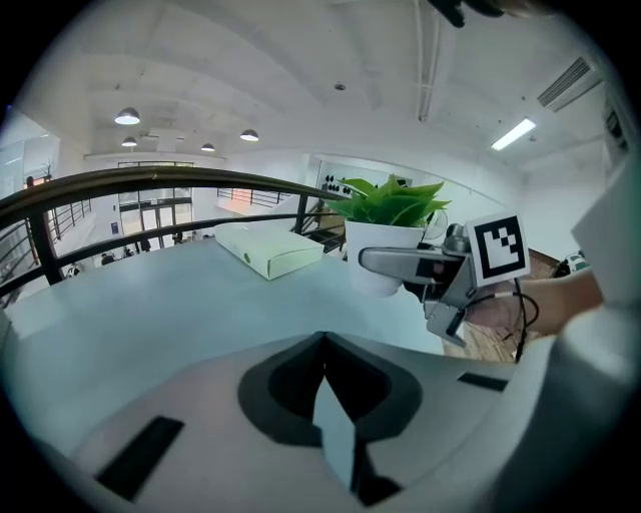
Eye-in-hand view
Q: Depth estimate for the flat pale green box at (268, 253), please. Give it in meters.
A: Roughly 0.348 m.
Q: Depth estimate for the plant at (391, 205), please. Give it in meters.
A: Roughly 0.167 m.
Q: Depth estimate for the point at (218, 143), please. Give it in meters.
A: Roughly 4.399 m.
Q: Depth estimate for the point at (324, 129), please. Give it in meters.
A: Roughly 3.396 m.
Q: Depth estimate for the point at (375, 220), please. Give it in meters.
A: Roughly 0.183 m.
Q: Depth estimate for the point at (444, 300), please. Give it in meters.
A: Roughly 0.142 m.
